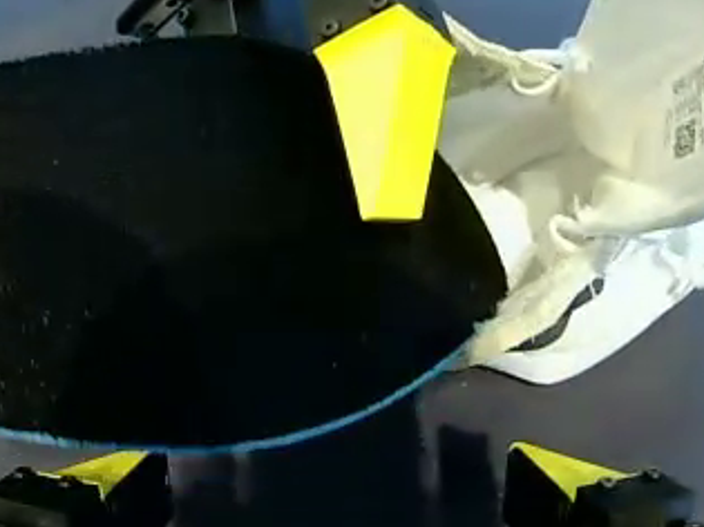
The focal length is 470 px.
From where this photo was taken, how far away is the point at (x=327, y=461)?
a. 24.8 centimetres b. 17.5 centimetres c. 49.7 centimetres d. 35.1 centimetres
b
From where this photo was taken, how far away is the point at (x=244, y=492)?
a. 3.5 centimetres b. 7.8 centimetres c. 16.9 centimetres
c
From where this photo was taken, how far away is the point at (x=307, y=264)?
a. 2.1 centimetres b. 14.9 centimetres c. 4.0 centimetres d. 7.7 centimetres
d
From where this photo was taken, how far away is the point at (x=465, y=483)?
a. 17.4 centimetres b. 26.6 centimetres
a
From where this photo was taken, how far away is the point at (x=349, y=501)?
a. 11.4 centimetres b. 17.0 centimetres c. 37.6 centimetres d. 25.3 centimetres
b
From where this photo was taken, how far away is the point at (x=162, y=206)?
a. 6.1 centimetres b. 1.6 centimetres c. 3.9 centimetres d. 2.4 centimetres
a
